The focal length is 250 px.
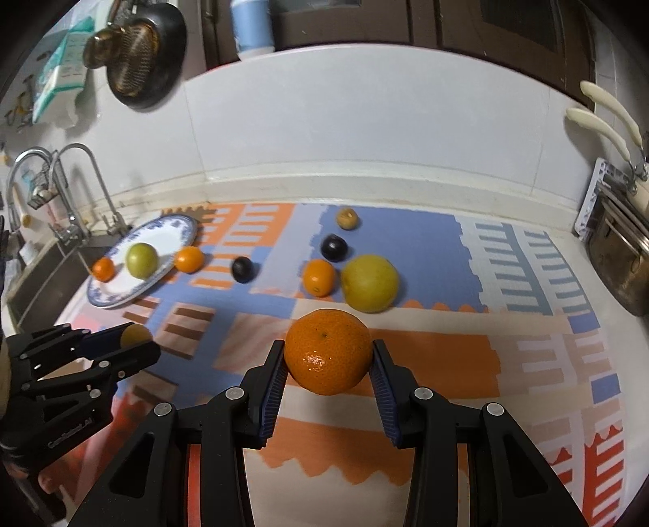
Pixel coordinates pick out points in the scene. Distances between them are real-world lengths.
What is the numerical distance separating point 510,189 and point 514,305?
0.735 feet

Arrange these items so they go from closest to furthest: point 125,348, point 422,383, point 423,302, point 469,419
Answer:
point 469,419
point 125,348
point 422,383
point 423,302

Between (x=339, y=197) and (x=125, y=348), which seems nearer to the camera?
(x=125, y=348)

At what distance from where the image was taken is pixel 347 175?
1.153ft

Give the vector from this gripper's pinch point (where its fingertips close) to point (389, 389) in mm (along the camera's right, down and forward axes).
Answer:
(21, 3, -48)

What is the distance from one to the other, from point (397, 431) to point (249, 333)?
0.170m

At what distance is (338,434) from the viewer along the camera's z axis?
0.144 metres

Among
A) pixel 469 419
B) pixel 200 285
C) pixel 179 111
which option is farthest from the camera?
pixel 179 111

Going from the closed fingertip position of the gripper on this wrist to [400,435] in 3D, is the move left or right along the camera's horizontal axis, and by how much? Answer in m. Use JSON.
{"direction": "right", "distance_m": 0.021}

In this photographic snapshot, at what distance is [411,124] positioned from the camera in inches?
11.39

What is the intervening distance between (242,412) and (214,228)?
1.098 feet

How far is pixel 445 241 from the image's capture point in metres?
0.287

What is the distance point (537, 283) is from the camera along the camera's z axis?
8.75 inches

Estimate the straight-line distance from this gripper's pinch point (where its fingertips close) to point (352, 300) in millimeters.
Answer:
80

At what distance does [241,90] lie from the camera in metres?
0.284

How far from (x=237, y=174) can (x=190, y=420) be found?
41.4 cm

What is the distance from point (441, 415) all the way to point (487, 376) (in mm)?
138

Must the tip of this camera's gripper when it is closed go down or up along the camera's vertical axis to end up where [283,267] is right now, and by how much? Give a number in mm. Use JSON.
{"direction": "up", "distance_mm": 49}

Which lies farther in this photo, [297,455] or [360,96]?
[360,96]

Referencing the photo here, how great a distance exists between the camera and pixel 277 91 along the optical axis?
0.282m

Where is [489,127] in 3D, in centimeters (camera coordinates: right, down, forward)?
(23.4, -22.0, 25.6)

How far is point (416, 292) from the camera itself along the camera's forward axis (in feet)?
0.759

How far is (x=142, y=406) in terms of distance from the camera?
15.3 cm

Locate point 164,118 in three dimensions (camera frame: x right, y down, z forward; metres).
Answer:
(-0.302, -0.298, 0.317)

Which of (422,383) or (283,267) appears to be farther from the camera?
(283,267)

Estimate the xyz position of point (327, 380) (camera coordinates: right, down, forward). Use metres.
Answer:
(0.000, 0.042, 0.097)

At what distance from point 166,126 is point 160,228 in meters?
0.200
